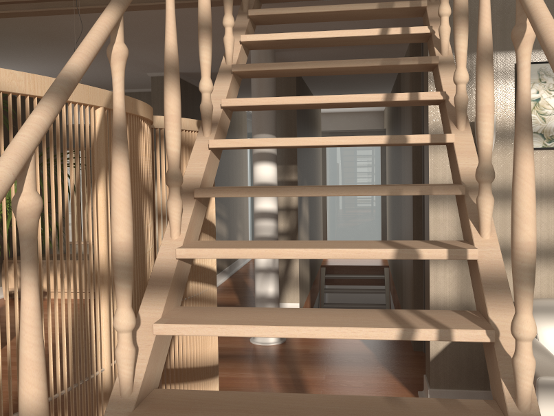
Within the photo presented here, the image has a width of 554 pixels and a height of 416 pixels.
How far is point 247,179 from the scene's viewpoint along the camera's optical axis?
32.2ft

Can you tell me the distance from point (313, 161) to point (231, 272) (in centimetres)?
194

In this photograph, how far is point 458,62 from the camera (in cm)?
214

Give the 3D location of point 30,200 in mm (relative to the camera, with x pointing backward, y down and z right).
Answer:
(-1037, -13, -419)

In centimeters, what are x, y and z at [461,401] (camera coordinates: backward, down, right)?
(-148, 47, 44)

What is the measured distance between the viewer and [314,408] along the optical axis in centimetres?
145

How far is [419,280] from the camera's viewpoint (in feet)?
15.4

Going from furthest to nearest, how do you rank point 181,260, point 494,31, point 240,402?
point 494,31 > point 181,260 > point 240,402

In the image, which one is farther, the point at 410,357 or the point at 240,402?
the point at 410,357

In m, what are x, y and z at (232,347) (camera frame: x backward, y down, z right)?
(-4.92, 1.12, -0.36)

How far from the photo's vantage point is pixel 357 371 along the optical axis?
4287 millimetres

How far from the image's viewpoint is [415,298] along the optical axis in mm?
4713

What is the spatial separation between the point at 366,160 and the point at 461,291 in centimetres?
703

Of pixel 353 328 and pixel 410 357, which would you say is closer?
pixel 353 328

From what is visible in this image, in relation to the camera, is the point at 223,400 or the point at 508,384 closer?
the point at 508,384

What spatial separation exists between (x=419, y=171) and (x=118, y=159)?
353 centimetres

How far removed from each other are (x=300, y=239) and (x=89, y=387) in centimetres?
451

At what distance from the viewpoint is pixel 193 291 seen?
2.70m

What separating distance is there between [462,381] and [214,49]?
3.08m

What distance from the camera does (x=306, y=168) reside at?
6836mm

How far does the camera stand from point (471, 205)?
1866 millimetres

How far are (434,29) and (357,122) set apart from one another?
7.71 m

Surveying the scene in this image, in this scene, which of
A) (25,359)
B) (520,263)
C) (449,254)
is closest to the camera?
(25,359)
